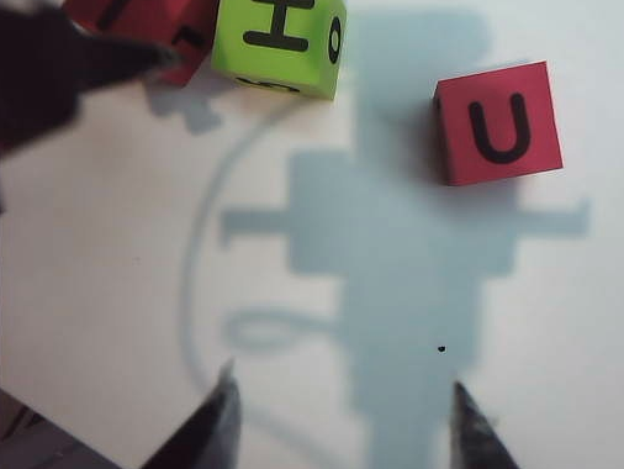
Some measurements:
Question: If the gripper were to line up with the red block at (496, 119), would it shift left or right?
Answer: Right

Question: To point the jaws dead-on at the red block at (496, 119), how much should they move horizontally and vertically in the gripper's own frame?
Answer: Right by 2.0 inches; down by 1.2 inches

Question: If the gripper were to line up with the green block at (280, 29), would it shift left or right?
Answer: Left

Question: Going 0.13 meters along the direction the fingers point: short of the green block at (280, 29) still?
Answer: Yes

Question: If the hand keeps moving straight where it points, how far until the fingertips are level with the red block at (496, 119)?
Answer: About 6.8 inches

